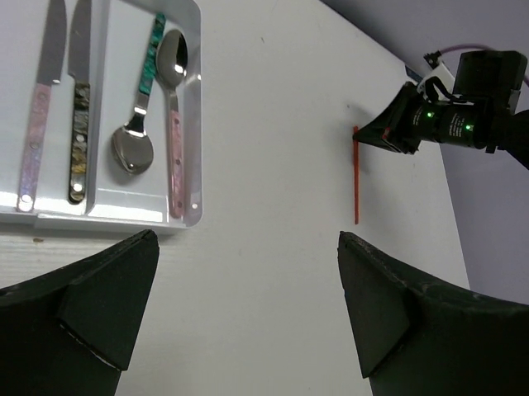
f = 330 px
Centering the tool tip on the white tray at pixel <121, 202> calls for a sideways translation of 12.5 cm to the left.
Measured left/right from the fingertips, the spoon at pixel <171, 57> sits 9.1 cm to the left.
Along the tool axis, the spoon at pixel <171, 57> sits beyond the tool tip by 26.2 cm.
The approach depth from the fingertips to the white tray is about 11.1 cm.
